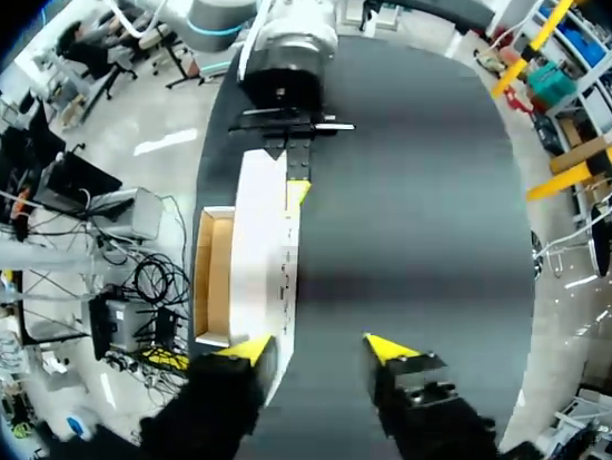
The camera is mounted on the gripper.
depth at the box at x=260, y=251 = 146 mm
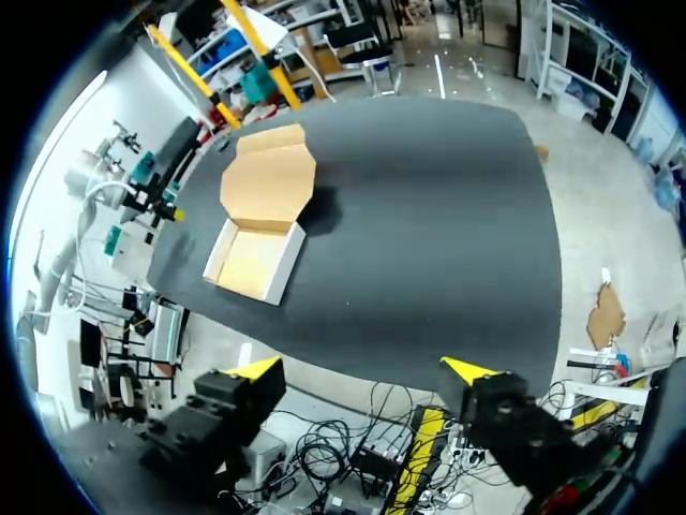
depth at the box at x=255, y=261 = 416 mm
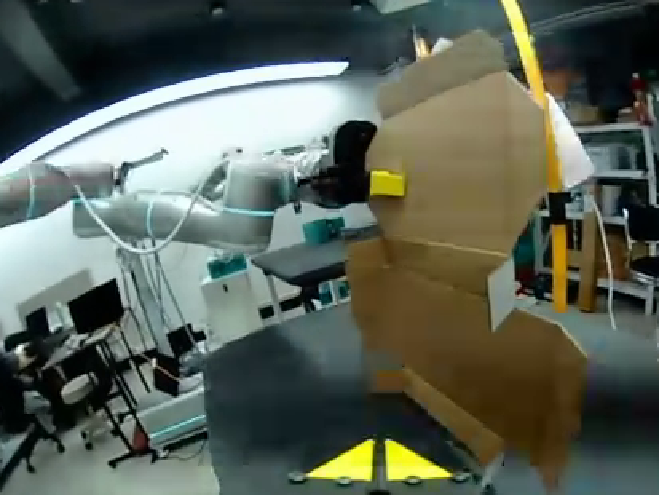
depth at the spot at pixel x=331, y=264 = 1543 mm
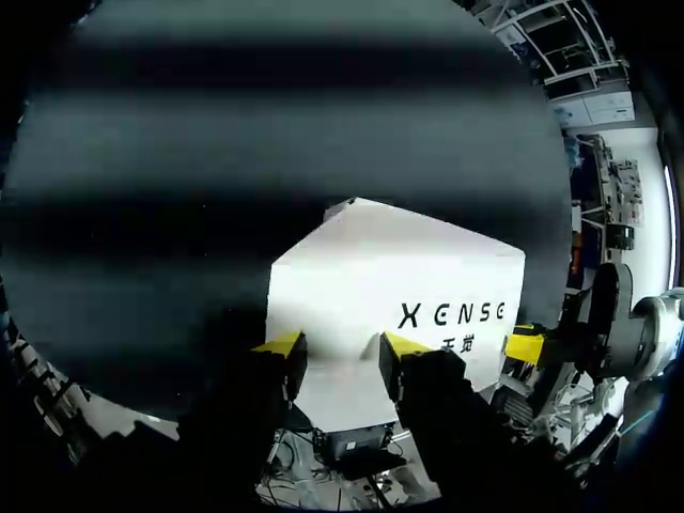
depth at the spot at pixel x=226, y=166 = 120 mm
